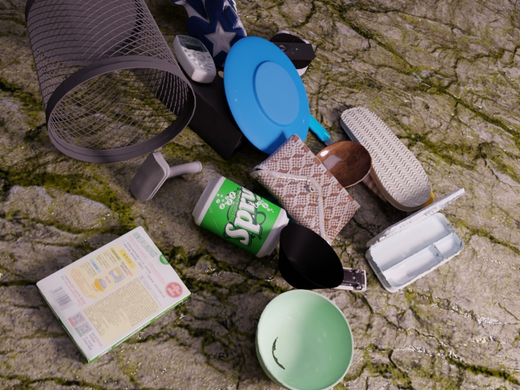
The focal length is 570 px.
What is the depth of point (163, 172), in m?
0.901
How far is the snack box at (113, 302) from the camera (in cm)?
81.2
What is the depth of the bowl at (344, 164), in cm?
106.5
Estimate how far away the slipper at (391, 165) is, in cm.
110.7
